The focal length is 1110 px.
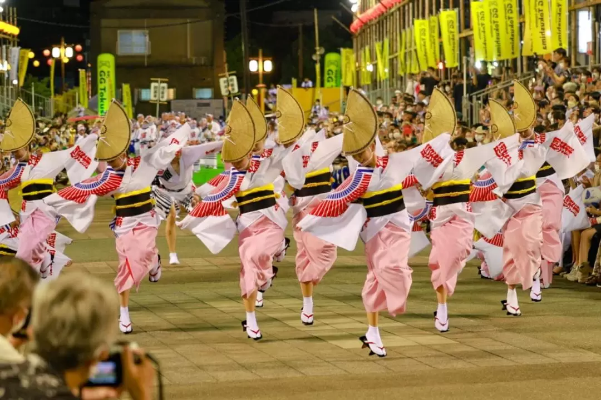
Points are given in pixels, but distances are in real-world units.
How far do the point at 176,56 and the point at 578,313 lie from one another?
59298 mm

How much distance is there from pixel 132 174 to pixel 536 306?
13.9ft

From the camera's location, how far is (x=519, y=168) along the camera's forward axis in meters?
10.7

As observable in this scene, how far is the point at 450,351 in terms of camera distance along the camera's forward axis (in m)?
8.60

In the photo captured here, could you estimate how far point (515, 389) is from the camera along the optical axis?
7.18 metres

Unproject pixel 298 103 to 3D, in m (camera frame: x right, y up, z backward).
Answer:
(-0.02, 0.98, -11.30)

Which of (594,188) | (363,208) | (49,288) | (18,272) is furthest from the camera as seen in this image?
(594,188)

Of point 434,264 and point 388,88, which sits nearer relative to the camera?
point 434,264

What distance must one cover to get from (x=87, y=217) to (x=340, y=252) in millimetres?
6488

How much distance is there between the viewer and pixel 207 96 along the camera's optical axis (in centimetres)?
6888

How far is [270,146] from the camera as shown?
12008 millimetres

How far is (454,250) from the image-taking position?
32.5 ft

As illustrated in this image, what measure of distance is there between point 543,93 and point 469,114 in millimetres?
5228

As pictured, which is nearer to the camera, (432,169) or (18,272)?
(18,272)

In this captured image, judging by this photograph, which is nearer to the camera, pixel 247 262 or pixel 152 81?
pixel 247 262

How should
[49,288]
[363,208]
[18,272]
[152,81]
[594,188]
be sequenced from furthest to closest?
[152,81] > [594,188] > [363,208] > [18,272] > [49,288]

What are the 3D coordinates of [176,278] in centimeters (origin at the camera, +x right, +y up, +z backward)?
(-153, -96, -1365)

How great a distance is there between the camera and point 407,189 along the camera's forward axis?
388 inches

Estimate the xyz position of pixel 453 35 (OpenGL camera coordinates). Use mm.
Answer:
(3962, 4280, -28812)

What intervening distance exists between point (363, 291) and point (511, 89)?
1526 centimetres

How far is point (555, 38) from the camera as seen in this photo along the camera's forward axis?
71.8ft

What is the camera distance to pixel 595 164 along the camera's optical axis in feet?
43.3

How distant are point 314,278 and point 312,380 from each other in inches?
117
